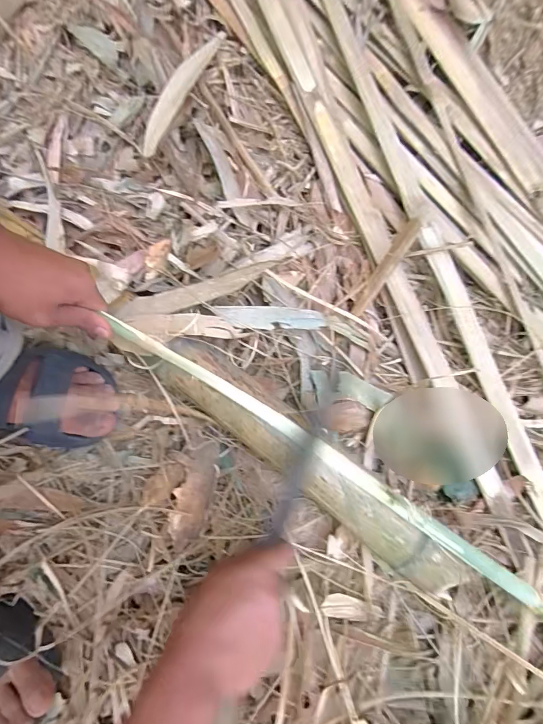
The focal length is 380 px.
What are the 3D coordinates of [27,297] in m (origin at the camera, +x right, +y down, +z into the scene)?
(-0.202, -0.053, 0.316)

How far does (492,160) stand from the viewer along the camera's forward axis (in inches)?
20.20

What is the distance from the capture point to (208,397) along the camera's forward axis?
0.42 meters

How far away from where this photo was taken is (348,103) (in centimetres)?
52.7

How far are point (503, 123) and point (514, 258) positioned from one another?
0.577 ft

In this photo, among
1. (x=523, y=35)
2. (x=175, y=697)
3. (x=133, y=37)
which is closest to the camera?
(x=175, y=697)

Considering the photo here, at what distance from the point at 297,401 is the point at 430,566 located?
22.4 centimetres

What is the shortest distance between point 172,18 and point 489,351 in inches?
23.02

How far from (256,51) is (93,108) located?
0.752 feet

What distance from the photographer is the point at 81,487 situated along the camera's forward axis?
464mm

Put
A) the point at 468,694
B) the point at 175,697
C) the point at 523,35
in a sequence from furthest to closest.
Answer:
the point at 523,35
the point at 468,694
the point at 175,697

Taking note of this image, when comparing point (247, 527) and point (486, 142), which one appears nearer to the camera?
point (247, 527)

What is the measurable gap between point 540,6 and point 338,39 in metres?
0.29

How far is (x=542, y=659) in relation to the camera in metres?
0.43

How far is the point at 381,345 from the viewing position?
488 millimetres

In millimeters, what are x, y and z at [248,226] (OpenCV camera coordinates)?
(-29, -176, 496)

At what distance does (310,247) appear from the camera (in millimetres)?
495

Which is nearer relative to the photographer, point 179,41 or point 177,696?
point 177,696

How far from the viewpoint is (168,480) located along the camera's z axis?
1.472 feet

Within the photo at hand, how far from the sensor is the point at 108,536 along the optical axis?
1.462 ft

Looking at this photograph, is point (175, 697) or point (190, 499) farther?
point (190, 499)

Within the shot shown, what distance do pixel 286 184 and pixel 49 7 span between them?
0.41 m

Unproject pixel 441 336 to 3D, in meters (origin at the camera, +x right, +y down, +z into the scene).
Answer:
(0.228, -0.034, 0.512)
